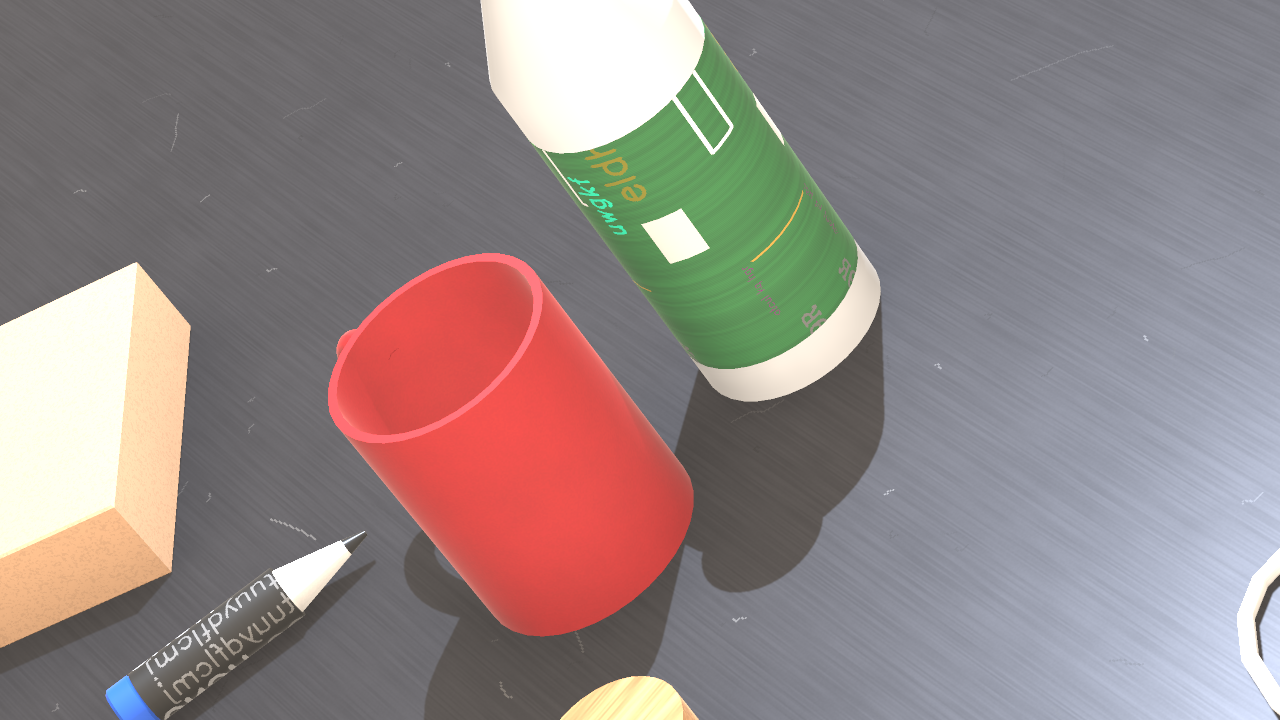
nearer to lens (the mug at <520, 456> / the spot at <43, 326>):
mug at <520, 456>
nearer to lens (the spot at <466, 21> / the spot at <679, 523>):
spot at <679, 523>
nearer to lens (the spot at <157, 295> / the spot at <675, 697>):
spot at <675, 697>
